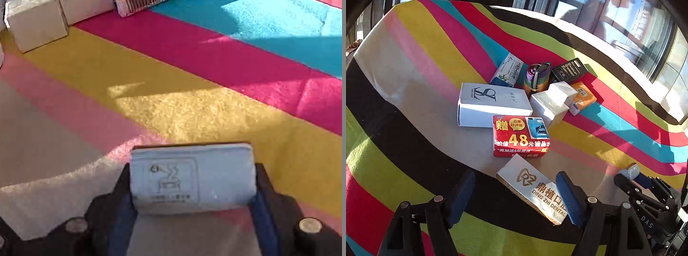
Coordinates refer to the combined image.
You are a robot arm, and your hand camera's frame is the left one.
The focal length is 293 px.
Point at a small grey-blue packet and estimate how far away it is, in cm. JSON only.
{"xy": [193, 179], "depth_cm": 10.0}
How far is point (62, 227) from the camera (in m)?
0.07
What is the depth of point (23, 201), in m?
0.12
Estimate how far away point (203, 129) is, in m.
0.14
